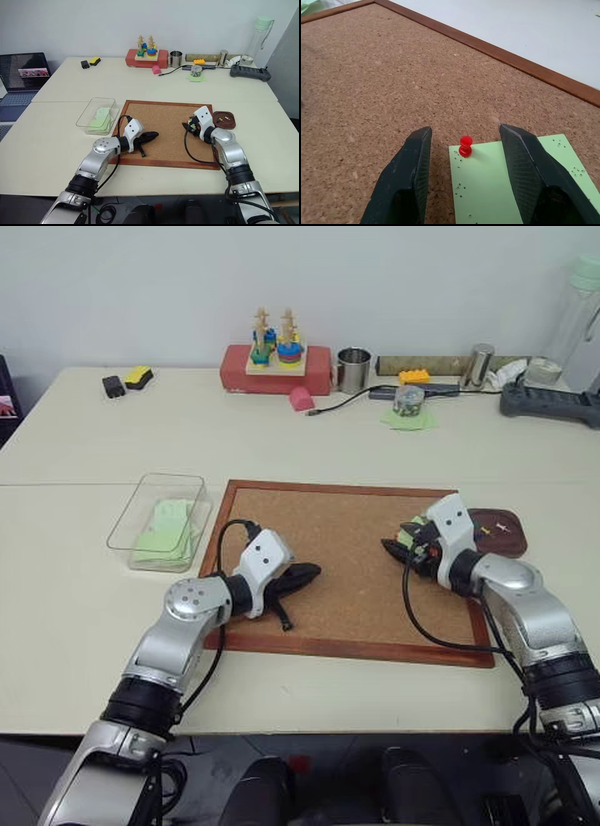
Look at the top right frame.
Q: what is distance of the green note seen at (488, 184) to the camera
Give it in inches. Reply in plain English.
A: The estimated depth of the green note seen at (488, 184) from the camera is 4 inches.
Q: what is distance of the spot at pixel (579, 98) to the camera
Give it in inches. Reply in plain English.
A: The estimated depth of the spot at pixel (579, 98) from the camera is 6 inches.
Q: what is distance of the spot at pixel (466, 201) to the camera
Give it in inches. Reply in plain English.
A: The estimated depth of the spot at pixel (466, 201) from the camera is 4 inches.
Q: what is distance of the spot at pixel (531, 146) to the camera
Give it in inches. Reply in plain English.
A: The estimated depth of the spot at pixel (531, 146) from the camera is 3 inches.
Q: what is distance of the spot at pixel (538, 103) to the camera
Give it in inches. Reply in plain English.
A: The estimated depth of the spot at pixel (538, 103) from the camera is 5 inches.
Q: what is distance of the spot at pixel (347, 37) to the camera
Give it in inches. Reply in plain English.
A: The estimated depth of the spot at pixel (347, 37) from the camera is 8 inches.
